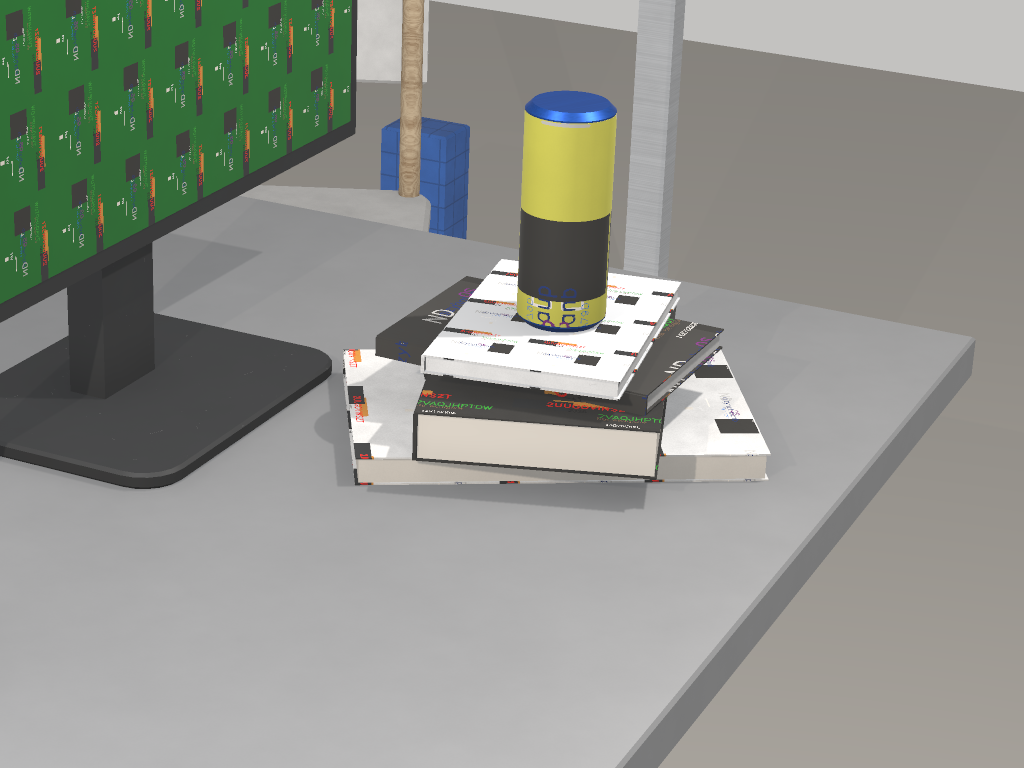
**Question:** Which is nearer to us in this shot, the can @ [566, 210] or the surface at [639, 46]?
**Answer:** The can @ [566, 210].

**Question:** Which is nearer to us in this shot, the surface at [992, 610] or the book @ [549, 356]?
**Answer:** The book @ [549, 356].

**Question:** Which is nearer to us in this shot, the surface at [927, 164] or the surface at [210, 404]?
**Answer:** The surface at [210, 404].

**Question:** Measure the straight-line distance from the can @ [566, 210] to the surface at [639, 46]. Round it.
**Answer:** Approx. 2.3 m.

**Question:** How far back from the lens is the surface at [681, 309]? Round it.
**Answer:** Approx. 1.7 m.

